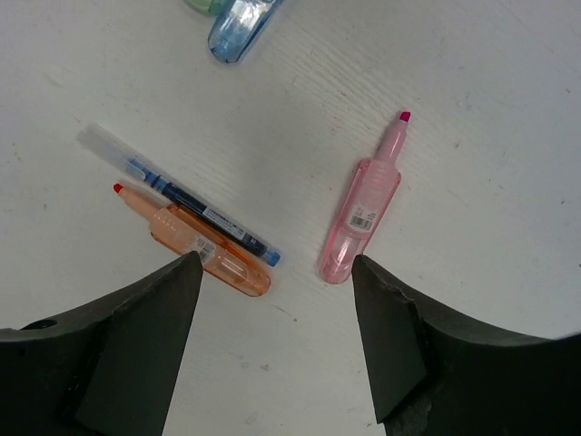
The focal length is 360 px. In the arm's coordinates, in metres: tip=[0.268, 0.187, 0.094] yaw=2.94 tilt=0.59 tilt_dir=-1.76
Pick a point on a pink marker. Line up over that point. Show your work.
Pink marker: pixel (363, 213)
Going straight down, the gripper lands at: (282, 210)
Offset right in the picture ≈ 0.051 m
Offset up in the picture ≈ 0.002 m
Picture right, in the arm's axes = (cos(yaw), sin(yaw)) = (cos(2.94), sin(2.94)) = (-0.980, 0.200)
Picture up, in the arm's axes = (-sin(yaw), cos(yaw)) = (-0.200, -0.980)
Move = offset right · picture right + offset up · picture up = 0.051 · (-0.980, 0.200) + 0.002 · (-0.200, -0.980) = (-0.050, 0.008) m
New position = tip + move = (0.268, 0.187) + (-0.050, 0.008) = (0.218, 0.195) m
Distance to move = √((-0.050)² + 0.008²) = 0.051 m
Lined up before moving (within 0.02 m)? 0.051 ≥ 0.02, so no
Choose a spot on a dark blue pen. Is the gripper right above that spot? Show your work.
Dark blue pen: pixel (182, 194)
Going straight down, the gripper lands at: (282, 210)
Offset right in the picture ≈ -0.062 m
Offset up in the picture ≈ 0.011 m
Picture right, in the arm's axes = (cos(yaw), sin(yaw)) = (cos(2.94), sin(2.94)) = (-0.980, 0.200)
Picture up, in the arm's axes = (-sin(yaw), cos(yaw)) = (-0.200, -0.980)
Move = offset right · picture right + offset up · picture up = -0.062 · (-0.980, 0.200) + 0.011 · (-0.200, -0.980) = (0.059, -0.023) m
New position = tip + move = (0.268, 0.187) + (0.059, -0.023) = (0.327, 0.164) m
Distance to move = √(0.059² + (-0.023)²) = 0.063 m
Lined up (within 0.02 m)? 0.063 ≥ 0.02, so no
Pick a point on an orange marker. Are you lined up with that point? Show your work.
Orange marker: pixel (204, 246)
Going straight down, the gripper lands at: (282, 210)
Offset right in the picture ≈ -0.050 m
Offset up in the picture ≈ -0.022 m
Picture right, in the arm's axes = (cos(yaw), sin(yaw)) = (cos(2.94), sin(2.94)) = (-0.980, 0.200)
Picture up, in the arm's axes = (-sin(yaw), cos(yaw)) = (-0.200, -0.980)
Move = offset right · picture right + offset up · picture up = -0.050 · (-0.980, 0.200) + (-0.022) · (-0.200, -0.980) = (0.053, 0.012) m
New position = tip + move = (0.268, 0.187) + (0.053, 0.012) = (0.321, 0.199) m
Distance to move = √(0.053² + 0.012²) = 0.054 m
Lined up (within 0.02 m)? 0.054 ≥ 0.02, so no
